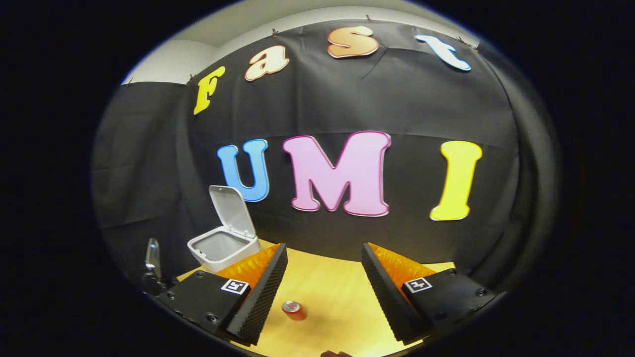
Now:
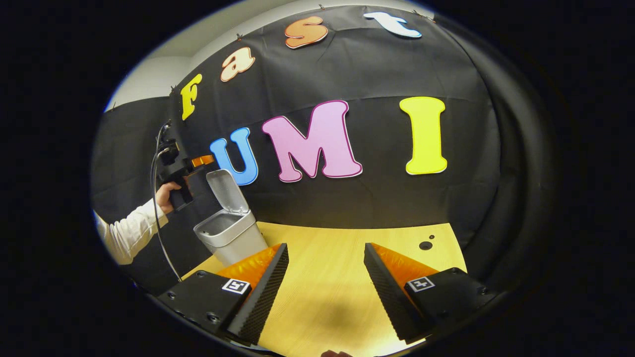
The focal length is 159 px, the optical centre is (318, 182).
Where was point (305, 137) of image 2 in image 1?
[333, 166]
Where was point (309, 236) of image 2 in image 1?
[312, 266]
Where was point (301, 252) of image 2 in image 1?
[305, 278]
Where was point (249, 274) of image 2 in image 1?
on the gripper
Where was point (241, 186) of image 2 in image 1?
[247, 204]
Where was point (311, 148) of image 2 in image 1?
[337, 179]
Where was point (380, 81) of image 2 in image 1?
[426, 117]
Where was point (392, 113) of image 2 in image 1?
[431, 155]
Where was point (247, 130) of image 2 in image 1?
[264, 142]
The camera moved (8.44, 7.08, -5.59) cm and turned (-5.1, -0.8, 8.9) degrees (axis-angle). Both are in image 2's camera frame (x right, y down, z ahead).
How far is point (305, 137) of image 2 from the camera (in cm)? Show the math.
Same point in image 1: (333, 166)
Lens distortion: too large to triangulate
Depth: about 53.0 cm
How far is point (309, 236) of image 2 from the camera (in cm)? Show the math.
Same point in image 1: (312, 266)
Lens distortion: too large to triangulate
Depth: about 68.2 cm
